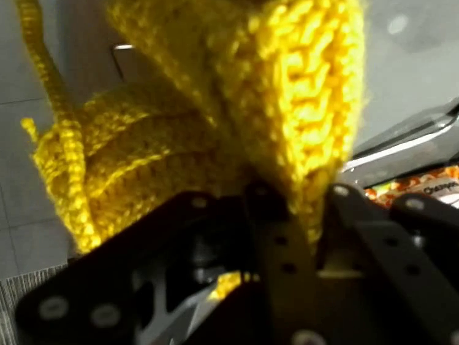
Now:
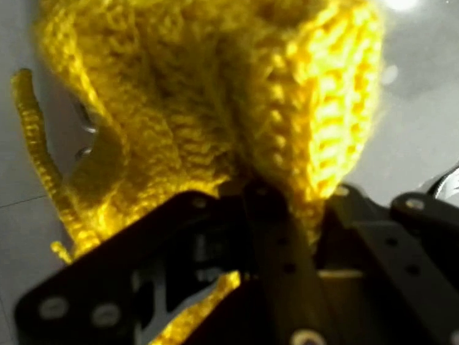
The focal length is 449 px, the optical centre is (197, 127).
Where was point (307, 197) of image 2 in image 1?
moved
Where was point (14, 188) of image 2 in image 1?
[23, 86]
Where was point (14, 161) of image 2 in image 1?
[25, 59]
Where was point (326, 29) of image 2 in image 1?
moved
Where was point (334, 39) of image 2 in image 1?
moved
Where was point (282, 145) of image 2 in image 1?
moved
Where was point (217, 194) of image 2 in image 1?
moved
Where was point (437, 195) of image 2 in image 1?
out of view
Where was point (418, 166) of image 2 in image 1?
[456, 79]
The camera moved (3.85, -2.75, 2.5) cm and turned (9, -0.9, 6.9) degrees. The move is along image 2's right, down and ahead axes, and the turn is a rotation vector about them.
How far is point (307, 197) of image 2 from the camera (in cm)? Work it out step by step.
Match in image 1: it moved, so can't triangulate
Estimated depth ≈ 12.2 cm
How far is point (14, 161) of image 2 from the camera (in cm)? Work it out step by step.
Match in image 1: (25, 59)
Lens distortion: small
Corrected for the turn = (25, 59) rotated by (-9, 0.9, -6.9) degrees = (32, 150)
Shift in x = 32 − 14 = 18 px
Pixels from centre = 32 − 197 = -165 px
Depth = (focal length × move right − pixels from centre × move ahead) / shift = (449 × 3.85 − (-165) × 2.5) / 18 = (1728.65 − (-412.5)) / 18 = 2141.15 / 18 = 119.0 cm
